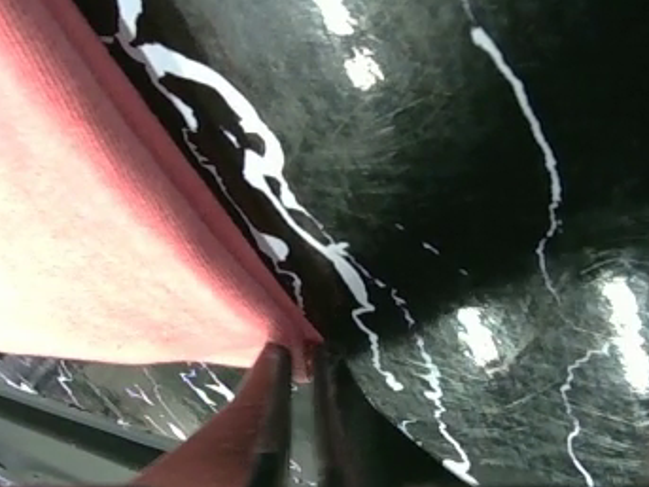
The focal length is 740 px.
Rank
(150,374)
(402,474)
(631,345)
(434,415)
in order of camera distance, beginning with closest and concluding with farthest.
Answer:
(402,474) < (631,345) < (434,415) < (150,374)

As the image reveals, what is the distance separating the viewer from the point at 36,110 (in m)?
0.117

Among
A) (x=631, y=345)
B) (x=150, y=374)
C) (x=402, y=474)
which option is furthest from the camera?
(x=150, y=374)

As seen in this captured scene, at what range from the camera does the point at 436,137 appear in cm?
9.6

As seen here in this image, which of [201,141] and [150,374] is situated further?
[150,374]

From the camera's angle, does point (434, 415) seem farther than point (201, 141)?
Yes

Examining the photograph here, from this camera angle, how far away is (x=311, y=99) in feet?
0.334

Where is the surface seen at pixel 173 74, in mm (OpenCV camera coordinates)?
(-23, -25, 113)

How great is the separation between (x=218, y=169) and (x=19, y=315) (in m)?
0.104

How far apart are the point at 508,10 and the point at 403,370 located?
0.080 metres

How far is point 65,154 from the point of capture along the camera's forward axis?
12.3 cm

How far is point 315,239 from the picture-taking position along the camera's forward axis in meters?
0.125

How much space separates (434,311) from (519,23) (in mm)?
57

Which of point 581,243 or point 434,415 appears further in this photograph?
point 434,415

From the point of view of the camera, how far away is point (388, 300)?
0.128 meters

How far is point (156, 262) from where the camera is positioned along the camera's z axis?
138 mm

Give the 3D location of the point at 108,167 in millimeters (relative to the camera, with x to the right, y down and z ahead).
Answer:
(-35, -12, 121)

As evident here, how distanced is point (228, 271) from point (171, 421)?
0.123 meters

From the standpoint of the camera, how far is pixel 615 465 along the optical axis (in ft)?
0.427

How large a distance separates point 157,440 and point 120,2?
0.204 meters

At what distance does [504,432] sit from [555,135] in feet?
0.241

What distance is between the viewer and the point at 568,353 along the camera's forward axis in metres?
0.114

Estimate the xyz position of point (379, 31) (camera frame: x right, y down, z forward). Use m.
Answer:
(0.006, -0.025, 0.088)
